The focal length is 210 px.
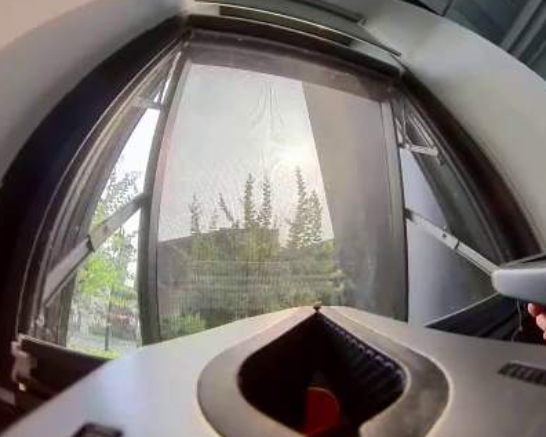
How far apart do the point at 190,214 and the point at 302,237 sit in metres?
0.273

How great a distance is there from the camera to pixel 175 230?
465 mm

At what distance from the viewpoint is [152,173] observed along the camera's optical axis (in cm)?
44.1

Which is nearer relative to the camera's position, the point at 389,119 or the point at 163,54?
the point at 163,54

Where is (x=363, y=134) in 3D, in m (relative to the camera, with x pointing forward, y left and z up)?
(0.593, -0.283, 0.274)

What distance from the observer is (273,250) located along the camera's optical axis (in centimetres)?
50.9

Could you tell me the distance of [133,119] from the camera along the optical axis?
339 mm

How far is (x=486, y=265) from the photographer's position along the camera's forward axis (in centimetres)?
28.4

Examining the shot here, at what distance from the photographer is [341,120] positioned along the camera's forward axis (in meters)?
0.579

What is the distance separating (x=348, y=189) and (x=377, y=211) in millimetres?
122

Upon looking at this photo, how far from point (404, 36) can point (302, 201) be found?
771 mm

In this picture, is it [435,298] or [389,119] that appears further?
[389,119]

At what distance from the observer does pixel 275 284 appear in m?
0.507

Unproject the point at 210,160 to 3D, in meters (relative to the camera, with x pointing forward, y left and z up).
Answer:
(0.496, 0.154, 0.137)

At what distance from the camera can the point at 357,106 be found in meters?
0.597

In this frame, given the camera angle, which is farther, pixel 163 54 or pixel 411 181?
pixel 411 181

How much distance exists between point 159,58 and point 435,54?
0.750 m
